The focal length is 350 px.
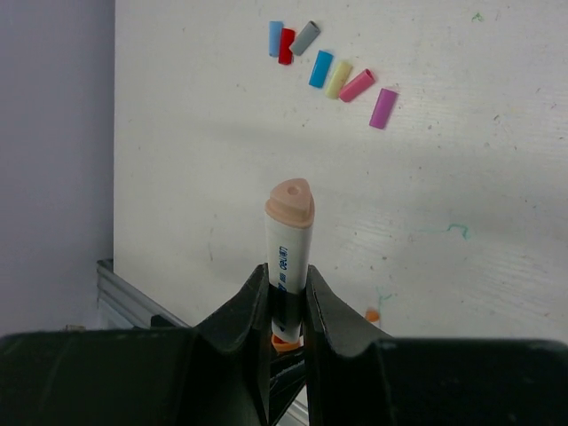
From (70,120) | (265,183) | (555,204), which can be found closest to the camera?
(555,204)

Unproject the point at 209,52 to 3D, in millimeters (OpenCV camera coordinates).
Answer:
(-94, -192, 401)

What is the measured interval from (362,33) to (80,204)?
0.542m

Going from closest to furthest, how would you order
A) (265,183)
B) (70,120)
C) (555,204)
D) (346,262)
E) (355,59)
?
(555,204)
(355,59)
(346,262)
(265,183)
(70,120)

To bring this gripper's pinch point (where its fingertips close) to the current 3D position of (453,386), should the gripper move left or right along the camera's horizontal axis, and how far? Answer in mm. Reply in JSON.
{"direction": "right", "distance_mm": 16}

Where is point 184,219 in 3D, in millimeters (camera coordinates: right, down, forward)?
(-143, 2, 467)

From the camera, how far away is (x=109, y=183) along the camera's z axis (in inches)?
24.68

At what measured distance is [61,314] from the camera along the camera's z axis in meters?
0.621

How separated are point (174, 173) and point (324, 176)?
0.239m

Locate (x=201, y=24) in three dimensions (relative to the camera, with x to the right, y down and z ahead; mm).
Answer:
(-104, -227, 405)

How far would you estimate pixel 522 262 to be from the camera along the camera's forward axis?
23.5cm

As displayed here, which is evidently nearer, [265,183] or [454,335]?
[454,335]

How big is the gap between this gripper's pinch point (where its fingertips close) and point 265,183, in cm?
22.9

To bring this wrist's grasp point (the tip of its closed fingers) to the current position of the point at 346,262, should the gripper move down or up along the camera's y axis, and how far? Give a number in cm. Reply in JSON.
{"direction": "down", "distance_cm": 2.2}

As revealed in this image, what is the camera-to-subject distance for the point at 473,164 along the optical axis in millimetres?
247

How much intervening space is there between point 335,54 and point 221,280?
28.5 centimetres

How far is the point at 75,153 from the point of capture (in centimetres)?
57.3

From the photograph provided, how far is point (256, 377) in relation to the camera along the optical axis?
0.072m

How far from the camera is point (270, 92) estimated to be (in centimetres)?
35.3

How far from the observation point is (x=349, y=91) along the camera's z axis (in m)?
0.293

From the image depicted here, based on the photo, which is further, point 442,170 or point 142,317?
point 142,317

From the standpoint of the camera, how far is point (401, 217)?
283 mm

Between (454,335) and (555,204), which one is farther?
(454,335)

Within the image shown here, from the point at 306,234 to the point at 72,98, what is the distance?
0.606 meters

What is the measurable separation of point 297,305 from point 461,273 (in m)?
0.186

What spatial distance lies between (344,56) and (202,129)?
20.1 cm

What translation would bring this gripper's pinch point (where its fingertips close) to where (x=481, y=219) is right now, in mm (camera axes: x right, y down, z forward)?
(137, -17, 98)
